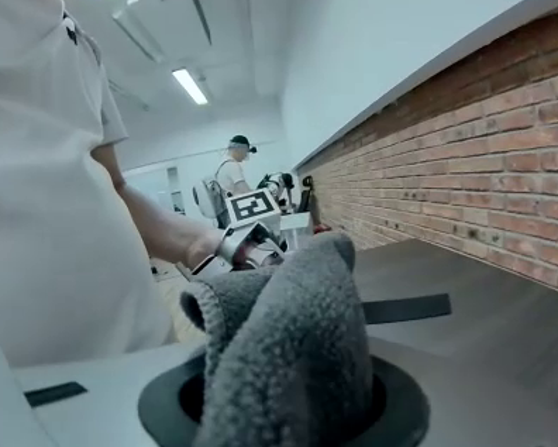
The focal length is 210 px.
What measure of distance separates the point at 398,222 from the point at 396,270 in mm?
511

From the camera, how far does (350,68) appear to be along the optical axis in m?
1.018

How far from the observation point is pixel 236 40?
227.8cm

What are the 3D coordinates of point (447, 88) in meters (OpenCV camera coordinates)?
(0.605, -0.501, 0.566)

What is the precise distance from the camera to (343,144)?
171.2cm

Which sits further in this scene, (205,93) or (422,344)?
(205,93)

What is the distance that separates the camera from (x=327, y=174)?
2303 mm

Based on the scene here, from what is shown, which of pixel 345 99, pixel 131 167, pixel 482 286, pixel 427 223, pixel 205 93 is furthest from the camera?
pixel 131 167

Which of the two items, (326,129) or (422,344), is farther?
(326,129)

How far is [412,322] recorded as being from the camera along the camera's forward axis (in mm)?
406

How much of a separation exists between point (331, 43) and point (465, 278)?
1.537 meters

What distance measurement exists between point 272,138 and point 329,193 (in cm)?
243.7

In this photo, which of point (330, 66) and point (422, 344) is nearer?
point (422, 344)

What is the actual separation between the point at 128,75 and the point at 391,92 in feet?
12.246

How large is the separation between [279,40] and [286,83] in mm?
688

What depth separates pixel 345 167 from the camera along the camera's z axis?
5.743 ft

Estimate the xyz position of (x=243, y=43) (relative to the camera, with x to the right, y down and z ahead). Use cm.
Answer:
(-51.7, -241.4, 235.5)

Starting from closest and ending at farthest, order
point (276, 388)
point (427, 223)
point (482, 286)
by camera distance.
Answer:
1. point (276, 388)
2. point (482, 286)
3. point (427, 223)

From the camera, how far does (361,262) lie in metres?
0.810

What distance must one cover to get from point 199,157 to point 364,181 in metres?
3.802

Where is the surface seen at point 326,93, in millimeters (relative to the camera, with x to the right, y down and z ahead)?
(353, -1009, 1479)

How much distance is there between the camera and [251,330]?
0.065 m

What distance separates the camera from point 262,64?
2884 millimetres
